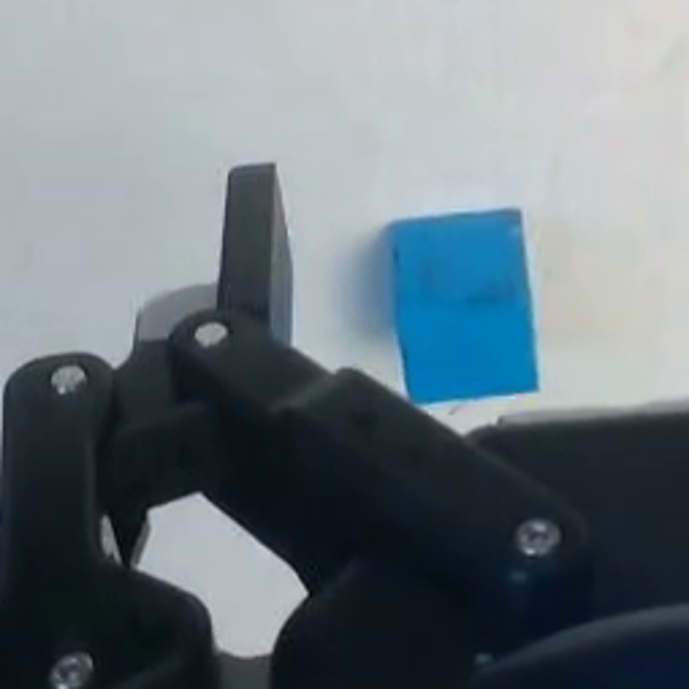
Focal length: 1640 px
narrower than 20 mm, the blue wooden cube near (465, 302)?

no

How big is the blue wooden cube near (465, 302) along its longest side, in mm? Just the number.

68

